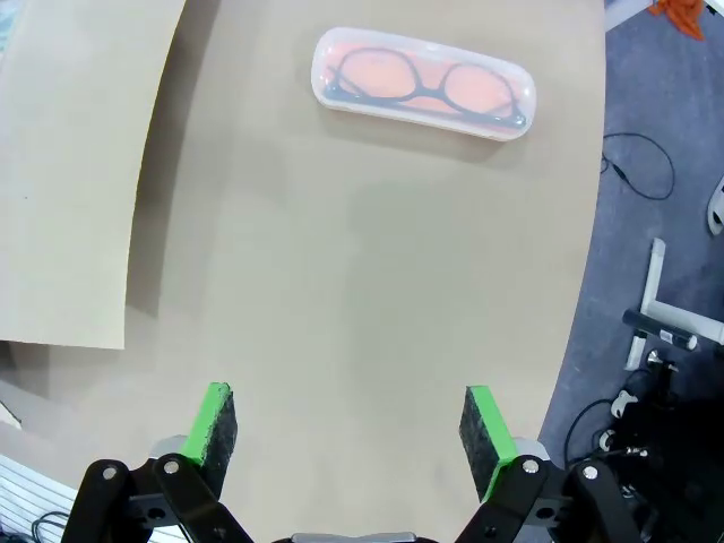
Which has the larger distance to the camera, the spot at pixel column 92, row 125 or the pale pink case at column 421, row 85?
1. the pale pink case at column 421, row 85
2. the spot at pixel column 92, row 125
1
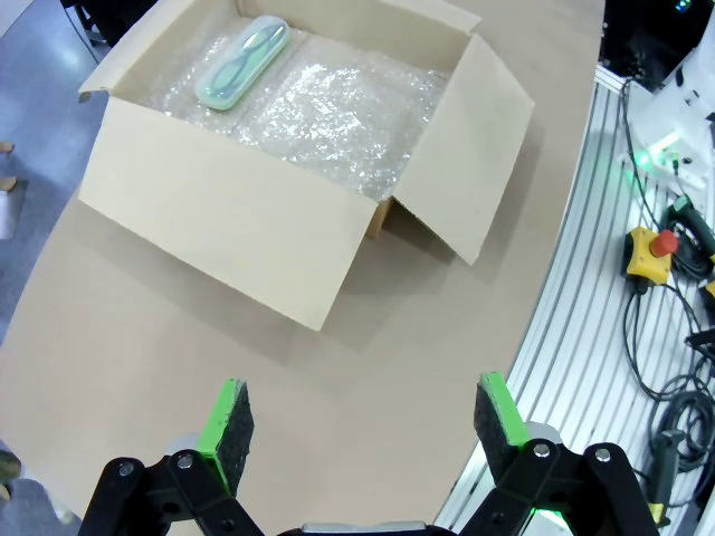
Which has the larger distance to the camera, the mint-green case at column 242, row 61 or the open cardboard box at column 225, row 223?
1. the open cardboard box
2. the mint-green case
2
